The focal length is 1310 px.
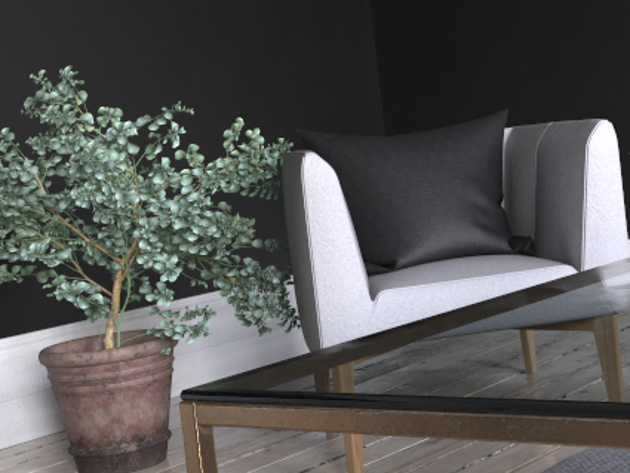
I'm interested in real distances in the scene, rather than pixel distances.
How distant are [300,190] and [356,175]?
0.39m

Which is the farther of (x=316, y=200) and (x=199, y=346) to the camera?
(x=199, y=346)

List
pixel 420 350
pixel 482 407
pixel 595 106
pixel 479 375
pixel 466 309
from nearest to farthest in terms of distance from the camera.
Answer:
pixel 482 407 < pixel 479 375 < pixel 420 350 < pixel 466 309 < pixel 595 106

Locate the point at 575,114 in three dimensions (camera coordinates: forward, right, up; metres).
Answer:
(5.05, 1.02, 0.47)

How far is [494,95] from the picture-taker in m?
5.29

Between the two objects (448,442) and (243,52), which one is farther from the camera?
(243,52)

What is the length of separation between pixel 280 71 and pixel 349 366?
12.8 feet

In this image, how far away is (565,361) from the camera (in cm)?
129

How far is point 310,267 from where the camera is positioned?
313cm

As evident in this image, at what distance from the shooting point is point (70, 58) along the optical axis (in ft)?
14.7

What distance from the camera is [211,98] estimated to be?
4942 millimetres

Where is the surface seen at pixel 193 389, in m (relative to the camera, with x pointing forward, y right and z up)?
(1.41, -0.13, -0.16)

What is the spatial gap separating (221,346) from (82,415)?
132cm

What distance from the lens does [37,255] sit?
362 cm

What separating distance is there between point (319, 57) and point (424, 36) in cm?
46

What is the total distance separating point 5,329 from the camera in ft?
14.0

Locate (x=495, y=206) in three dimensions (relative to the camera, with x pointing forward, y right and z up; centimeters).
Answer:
(349, 48, 8)

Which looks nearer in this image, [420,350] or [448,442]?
[420,350]

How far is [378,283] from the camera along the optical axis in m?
3.26

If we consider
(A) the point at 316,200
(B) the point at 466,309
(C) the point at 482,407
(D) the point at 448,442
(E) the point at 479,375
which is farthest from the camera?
(D) the point at 448,442

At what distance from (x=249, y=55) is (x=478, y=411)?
405cm

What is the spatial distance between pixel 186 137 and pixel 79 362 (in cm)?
148

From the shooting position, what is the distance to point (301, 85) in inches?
209
